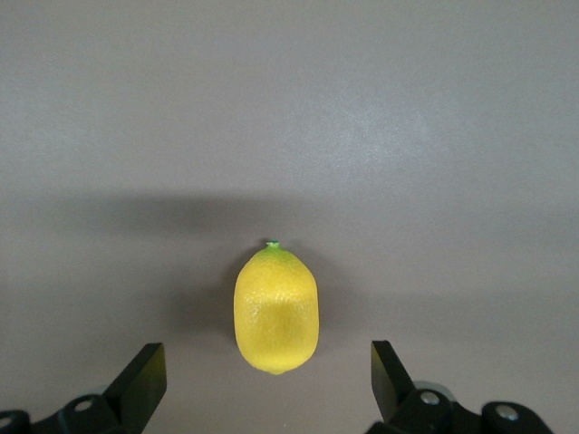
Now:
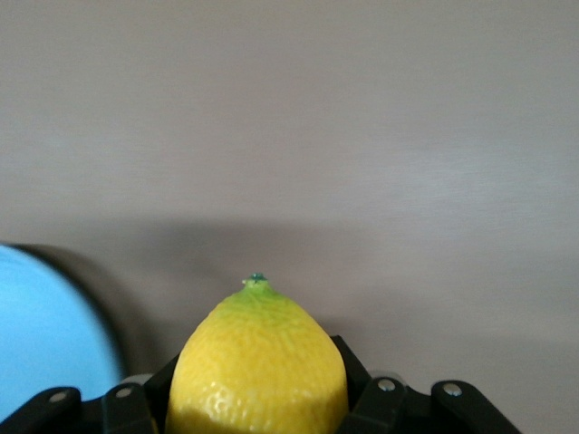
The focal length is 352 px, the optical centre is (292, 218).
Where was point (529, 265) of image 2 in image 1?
[229, 175]
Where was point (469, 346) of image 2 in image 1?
[192, 240]
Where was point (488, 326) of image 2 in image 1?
[204, 224]
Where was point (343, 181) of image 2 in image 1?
[83, 117]
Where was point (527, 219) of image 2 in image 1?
[225, 140]
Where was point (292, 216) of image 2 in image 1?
[46, 147]
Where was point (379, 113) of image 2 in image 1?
[104, 59]
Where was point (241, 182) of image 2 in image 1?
[0, 121]
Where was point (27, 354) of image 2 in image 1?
out of view
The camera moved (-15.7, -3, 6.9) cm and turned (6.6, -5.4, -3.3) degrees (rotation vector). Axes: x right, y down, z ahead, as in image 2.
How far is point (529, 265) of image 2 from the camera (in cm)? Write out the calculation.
In image 1: (229, 175)
Lens distortion: small
Without the rotation = (229, 175) rotated by (-6.6, 5.4, 3.3) degrees = (265, 214)
Shift in x = 265 − 529 = -264 px
Pixels from centre = 265 − 292 = -27 px
Depth = (focal length × move right − pixels from centre × move ahead) ÷ shift = (352 × (-15.7) − (-27) × 6.9) ÷ (-264) = (-5526.4 − (-186.3)) ÷ (-264) = -5340.1 ÷ (-264) = 20.2 cm
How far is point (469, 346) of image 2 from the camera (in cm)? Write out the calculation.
In image 1: (192, 240)
Lens distortion: small
Without the rotation = (192, 240) rotated by (-6.6, 5.4, 3.3) degrees = (224, 275)
Shift in x = 224 − 469 = -245 px
Pixels from centre = 224 − 292 = -68 px
Depth = (focal length × move right − pixels from centre × move ahead) ÷ shift = (352 × (-15.7) − (-68) × 6.9) ÷ (-245) = (-5526.4 − (-469.2)) ÷ (-245) = -5057.2 ÷ (-245) = 20.6 cm
